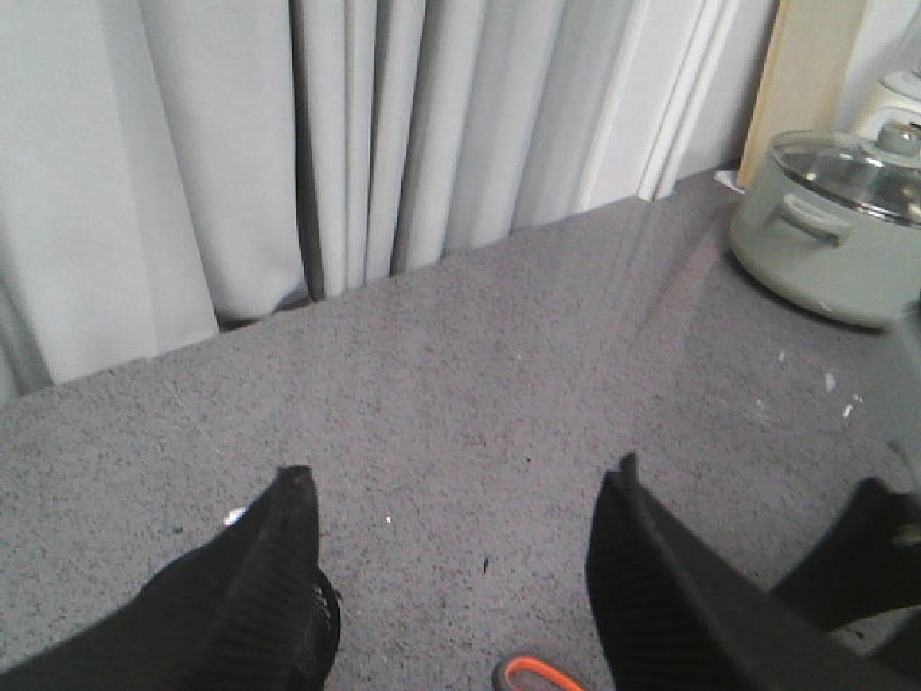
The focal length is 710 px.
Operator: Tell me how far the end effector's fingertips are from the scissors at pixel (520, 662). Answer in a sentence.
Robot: The scissors at pixel (520, 662) are 33.7 cm away.
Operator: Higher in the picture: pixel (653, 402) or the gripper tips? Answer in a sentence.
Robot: Pixel (653, 402) is higher in the picture.
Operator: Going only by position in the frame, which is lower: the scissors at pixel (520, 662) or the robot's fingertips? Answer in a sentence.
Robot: The scissors at pixel (520, 662) is lower in the frame.
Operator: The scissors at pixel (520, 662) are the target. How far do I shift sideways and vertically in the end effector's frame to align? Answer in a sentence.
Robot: You'd move 3.7 cm right and 25.6 cm down.
